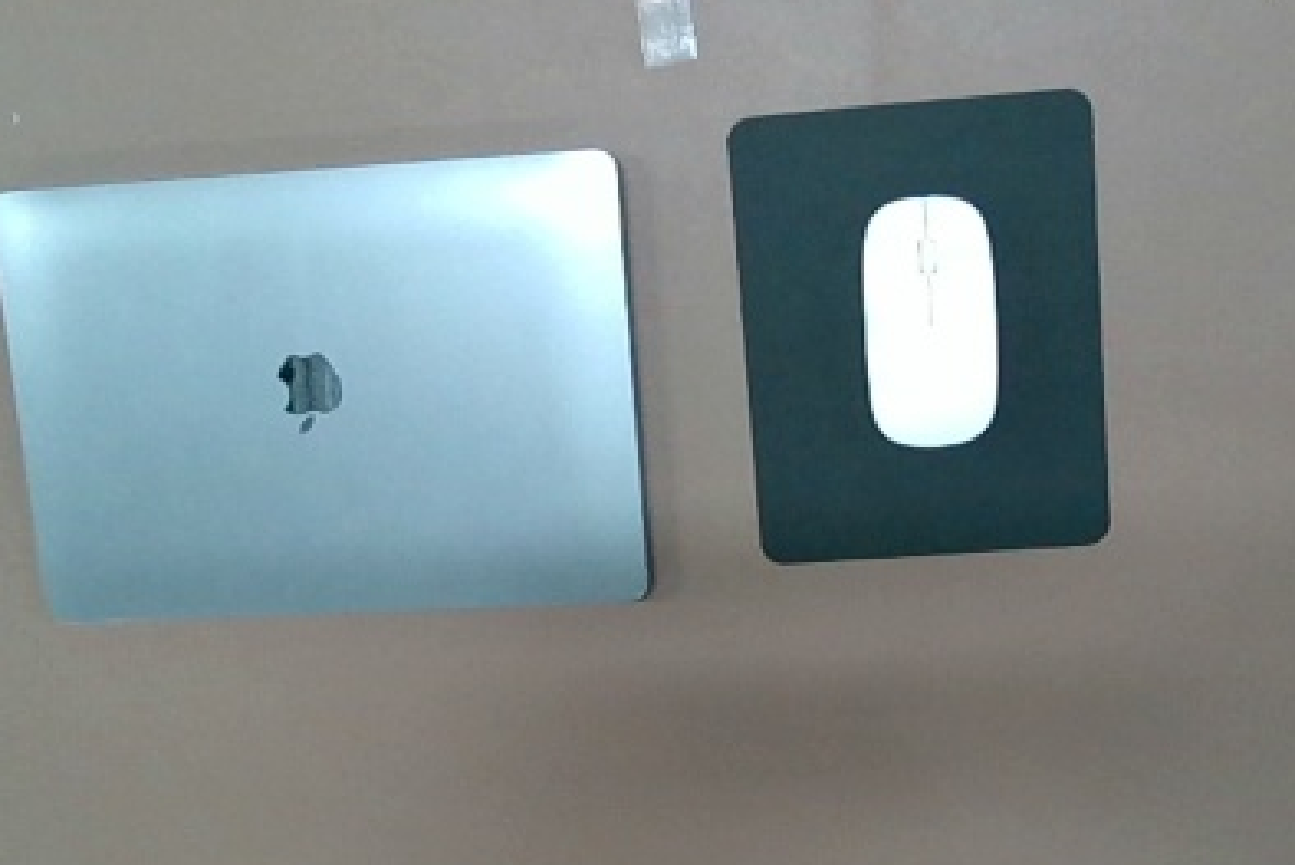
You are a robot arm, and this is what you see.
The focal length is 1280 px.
Q: Estimate the white mouse at pixel (935, 317)'s real width, not how big it looks in the image.
A: 0.060 meters
Q: What would the white mouse at pixel (935, 317) measure tip to tip?
A: 0.112 meters
Q: Kindly provide the distance between the closed silver laptop at pixel (317, 383) and the white mouse at pixel (935, 317).
A: 0.291 meters
Q: Along the viewing direction, how far away is the white mouse at pixel (935, 317)?
A: 0.582 meters
